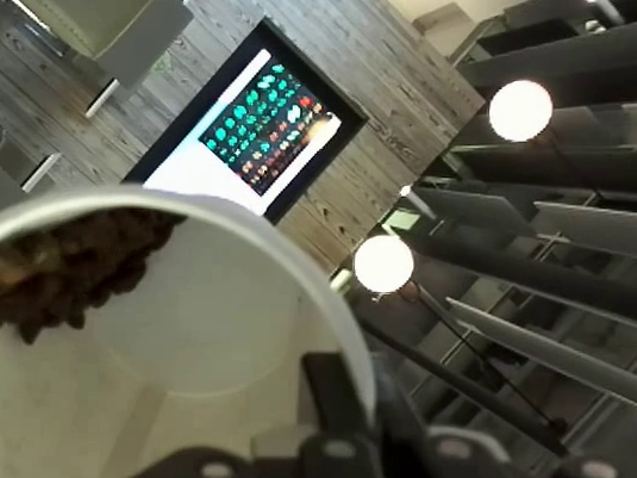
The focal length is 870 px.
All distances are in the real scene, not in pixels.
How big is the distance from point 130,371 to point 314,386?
0.09 m

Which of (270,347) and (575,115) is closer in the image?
(270,347)

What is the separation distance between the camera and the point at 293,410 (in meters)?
0.21

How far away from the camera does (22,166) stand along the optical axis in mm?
4395

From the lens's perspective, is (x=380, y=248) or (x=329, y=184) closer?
(x=380, y=248)

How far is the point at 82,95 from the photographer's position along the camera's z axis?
14.692ft

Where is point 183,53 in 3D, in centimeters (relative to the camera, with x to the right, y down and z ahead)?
(-71.2, -97.2, 462.4)

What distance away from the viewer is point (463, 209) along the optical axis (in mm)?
4778

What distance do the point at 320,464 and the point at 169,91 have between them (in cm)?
464.0

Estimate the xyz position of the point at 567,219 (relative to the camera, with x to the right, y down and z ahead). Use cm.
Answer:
(102.2, -7.0, 389.5)

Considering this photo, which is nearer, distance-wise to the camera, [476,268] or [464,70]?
[476,268]

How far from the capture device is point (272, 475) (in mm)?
127

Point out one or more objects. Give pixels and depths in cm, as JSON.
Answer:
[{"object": "tapered white paper cup", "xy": [126, 385], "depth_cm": 22.1}]

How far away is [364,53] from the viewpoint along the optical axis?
16.187ft

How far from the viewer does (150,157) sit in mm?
4582

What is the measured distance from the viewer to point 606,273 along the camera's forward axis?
390.5cm

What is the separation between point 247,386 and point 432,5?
17.877 ft

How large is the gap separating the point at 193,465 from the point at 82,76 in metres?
4.60
